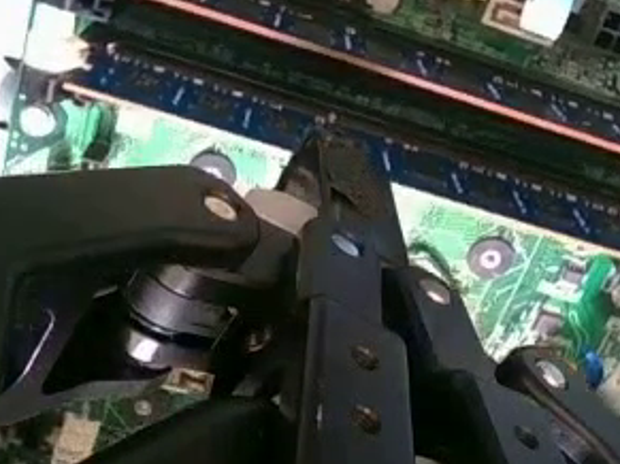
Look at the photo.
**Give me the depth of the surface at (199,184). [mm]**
The camera is 113 millimetres from the surface at (199,184).

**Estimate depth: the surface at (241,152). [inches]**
It's about 8.1 inches away.

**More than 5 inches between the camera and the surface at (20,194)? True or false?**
False

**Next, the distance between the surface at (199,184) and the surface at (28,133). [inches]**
The distance is about 4.1 inches.

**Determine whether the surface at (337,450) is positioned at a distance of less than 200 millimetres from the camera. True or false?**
True

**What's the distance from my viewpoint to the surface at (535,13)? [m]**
0.169 metres from the camera.

